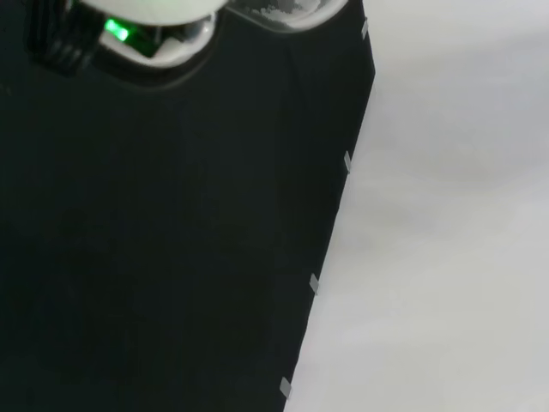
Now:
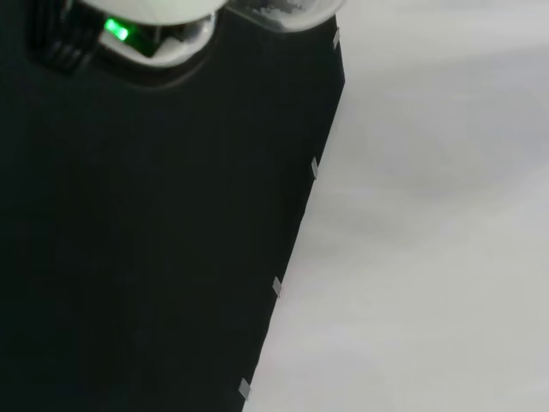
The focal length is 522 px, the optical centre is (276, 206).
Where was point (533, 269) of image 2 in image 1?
out of view
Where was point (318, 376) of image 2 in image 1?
[360, 373]
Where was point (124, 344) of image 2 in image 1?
[162, 345]
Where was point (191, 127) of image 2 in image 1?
[220, 126]
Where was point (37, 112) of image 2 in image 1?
[66, 118]
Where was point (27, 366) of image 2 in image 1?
[67, 370]
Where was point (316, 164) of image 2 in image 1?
[349, 158]
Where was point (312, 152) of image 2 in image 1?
[344, 147]
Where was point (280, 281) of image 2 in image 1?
[316, 277]
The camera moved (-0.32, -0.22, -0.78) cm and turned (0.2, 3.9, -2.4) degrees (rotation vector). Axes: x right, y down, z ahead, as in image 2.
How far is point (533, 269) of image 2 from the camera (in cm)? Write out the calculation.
In image 1: out of view, so can't triangulate
Depth ≈ 71.8 cm
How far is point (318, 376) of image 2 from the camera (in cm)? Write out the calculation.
In image 1: (360, 373)
Lens distortion: small
Without the rotation = (360, 373) rotated by (-0.2, -3.9, 2.4) degrees = (317, 376)
Shift in x = 317 − 318 = -1 px, too small to triangulate
Depth ≈ 75.3 cm
